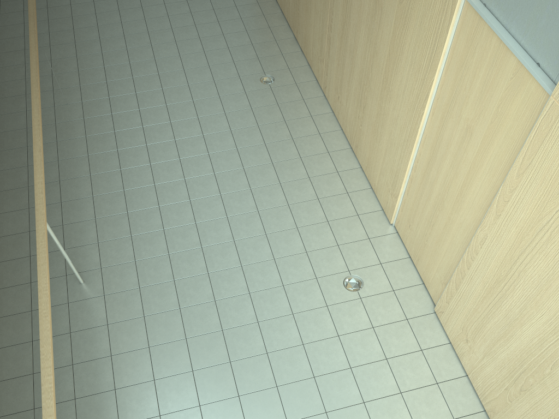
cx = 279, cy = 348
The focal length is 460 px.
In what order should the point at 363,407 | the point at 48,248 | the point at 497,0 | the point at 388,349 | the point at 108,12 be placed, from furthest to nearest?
the point at 108,12
the point at 48,248
the point at 388,349
the point at 363,407
the point at 497,0

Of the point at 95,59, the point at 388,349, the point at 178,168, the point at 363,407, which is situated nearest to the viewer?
the point at 363,407

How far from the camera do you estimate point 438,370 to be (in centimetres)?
391

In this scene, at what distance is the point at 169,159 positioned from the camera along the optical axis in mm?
5103

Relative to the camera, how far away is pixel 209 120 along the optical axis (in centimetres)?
541

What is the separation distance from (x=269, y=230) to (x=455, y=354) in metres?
2.12

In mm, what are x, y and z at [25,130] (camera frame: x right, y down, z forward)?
(-2911, -2506, 5325)

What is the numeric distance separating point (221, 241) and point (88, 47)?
12.6 feet

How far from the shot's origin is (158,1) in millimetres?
6635

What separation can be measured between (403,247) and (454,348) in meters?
1.16

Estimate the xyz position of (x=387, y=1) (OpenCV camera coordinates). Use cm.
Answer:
(87, -278, 372)

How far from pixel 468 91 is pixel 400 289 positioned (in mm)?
1693

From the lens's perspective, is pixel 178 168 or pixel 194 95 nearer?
pixel 178 168

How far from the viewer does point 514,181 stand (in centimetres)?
279

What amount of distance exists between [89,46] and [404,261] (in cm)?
513

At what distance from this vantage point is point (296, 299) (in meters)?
4.24

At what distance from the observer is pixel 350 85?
4.82 m

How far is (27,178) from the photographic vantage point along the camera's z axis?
4.96 m

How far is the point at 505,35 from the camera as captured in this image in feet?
8.67

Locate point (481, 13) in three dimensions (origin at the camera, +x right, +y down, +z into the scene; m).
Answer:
(1.20, -2.00, 2.76)

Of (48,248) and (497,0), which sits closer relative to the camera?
(497,0)

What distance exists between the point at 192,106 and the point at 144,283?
8.50ft

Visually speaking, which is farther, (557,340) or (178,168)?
(178,168)
